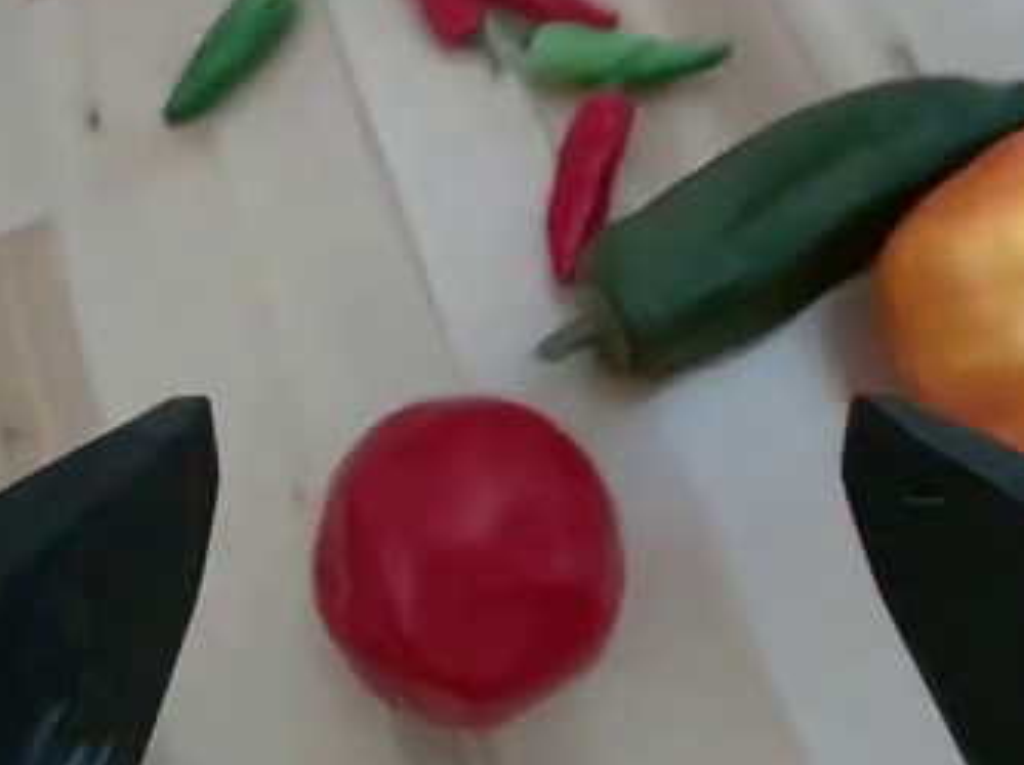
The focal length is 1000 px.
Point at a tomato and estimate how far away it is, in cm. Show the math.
Pixel: (472, 563)
Endpoints: (383, 423), (549, 692)
Span in pixels = √((549 - 383)² + (692 - 423)²) = 316 px
Real span ≈ 6.3 cm
Depth = focal length · real span / span in pixels = 1000 · 6.3 / 316 = 19.9 cm
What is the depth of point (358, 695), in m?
0.238
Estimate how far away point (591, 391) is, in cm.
25.6
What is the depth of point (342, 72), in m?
0.292
